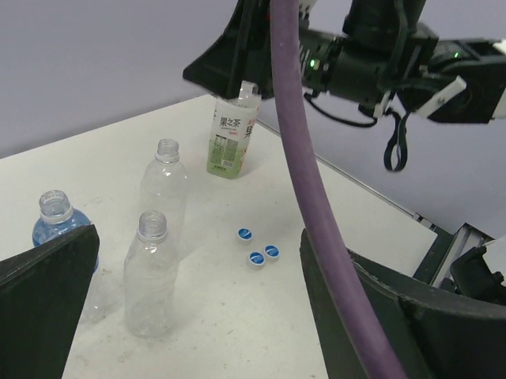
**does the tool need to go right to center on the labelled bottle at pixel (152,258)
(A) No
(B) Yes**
A

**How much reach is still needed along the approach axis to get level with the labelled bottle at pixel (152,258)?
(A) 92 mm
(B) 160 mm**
A

